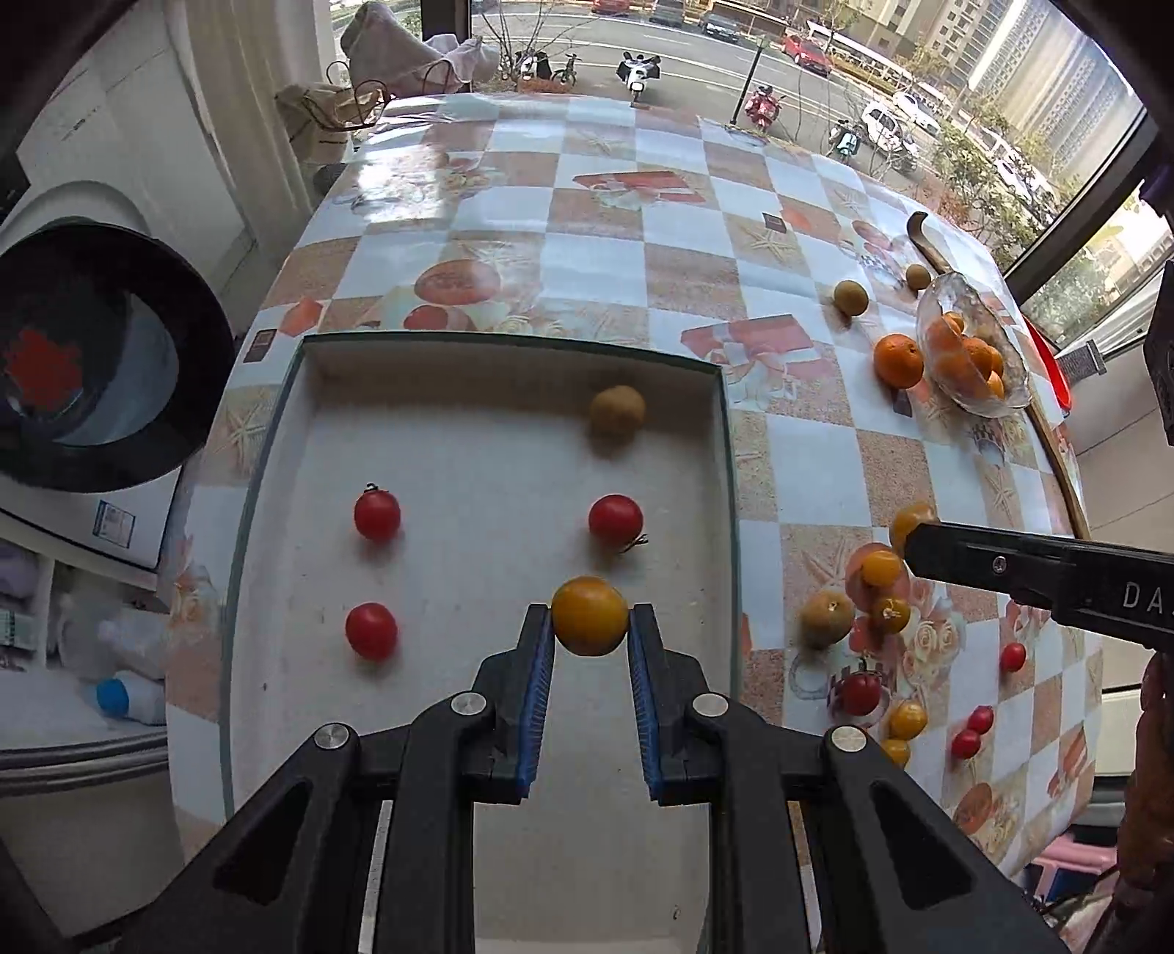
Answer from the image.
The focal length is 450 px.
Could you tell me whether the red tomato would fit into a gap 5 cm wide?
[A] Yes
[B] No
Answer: [A]
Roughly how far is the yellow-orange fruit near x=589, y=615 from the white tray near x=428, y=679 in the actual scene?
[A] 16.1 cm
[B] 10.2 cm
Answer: [B]
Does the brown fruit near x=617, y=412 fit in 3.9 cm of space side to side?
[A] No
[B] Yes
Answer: [B]
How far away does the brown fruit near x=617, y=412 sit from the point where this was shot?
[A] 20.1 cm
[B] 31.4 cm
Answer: [A]
